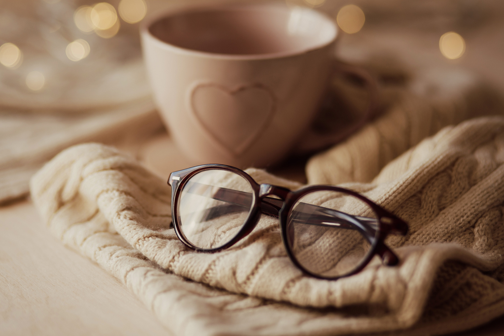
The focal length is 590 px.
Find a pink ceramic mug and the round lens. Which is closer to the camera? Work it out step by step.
Pink ceramic mug: pixel (243, 81), depth ~ 37.1 cm
Round lens: pixel (332, 233), depth ~ 31.3 cm
Comparison: 31.3 < 37.1
Closer to the camera: round lens
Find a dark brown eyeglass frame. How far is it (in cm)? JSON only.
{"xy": [284, 210], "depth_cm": 31.1}
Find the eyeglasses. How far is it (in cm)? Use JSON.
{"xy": [301, 217], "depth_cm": 31.7}
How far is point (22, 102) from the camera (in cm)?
48.8
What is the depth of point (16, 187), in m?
0.402
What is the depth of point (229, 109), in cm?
38.2
